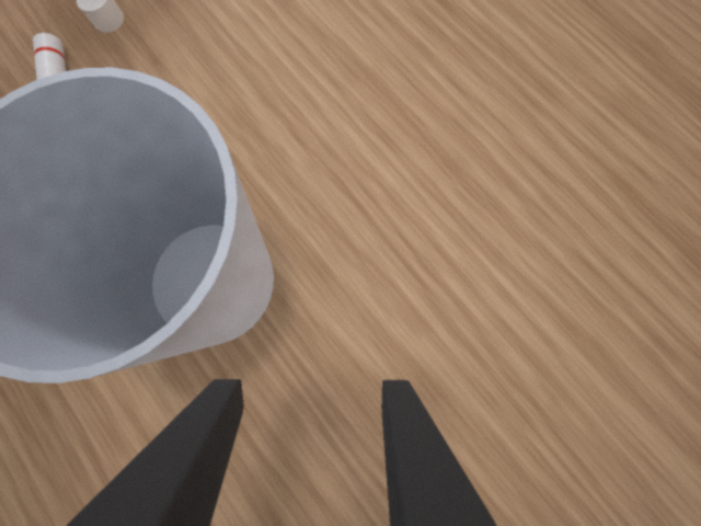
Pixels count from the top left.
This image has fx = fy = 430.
How far off is the battery @ 48,55 from whoever took this picture (meters)? Number only.
0.243
Please verify whether the lens is less than 0.15 m from the spot at 245,320. Return a boolean.
False
Looking at this photo, what's the depth of the cap @ 102,13 (meters)? Number only.
0.248
